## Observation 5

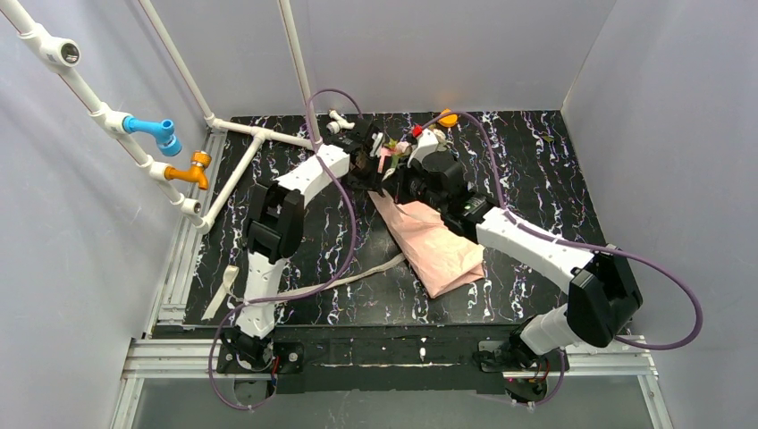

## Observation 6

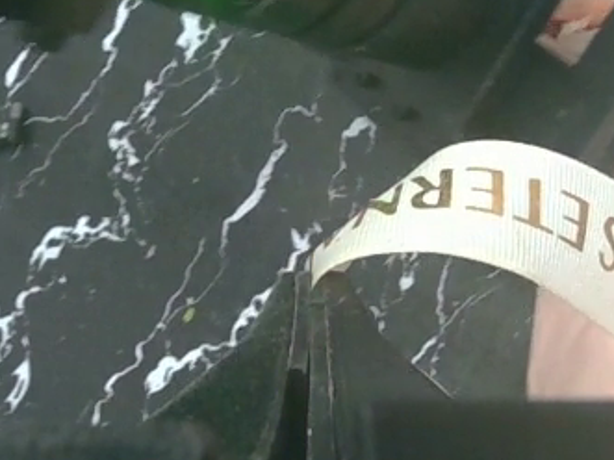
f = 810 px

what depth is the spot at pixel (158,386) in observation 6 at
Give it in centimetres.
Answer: 40.1 cm.
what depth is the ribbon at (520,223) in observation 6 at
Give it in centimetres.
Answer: 12.6 cm.
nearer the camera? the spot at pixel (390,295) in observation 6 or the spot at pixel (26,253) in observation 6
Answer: The spot at pixel (390,295) in observation 6.
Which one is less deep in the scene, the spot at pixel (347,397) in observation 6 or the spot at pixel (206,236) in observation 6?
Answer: The spot at pixel (347,397) in observation 6.
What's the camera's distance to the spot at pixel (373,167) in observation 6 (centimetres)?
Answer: 38.4 cm.
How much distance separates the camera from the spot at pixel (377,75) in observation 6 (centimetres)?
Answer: 25.0 cm.
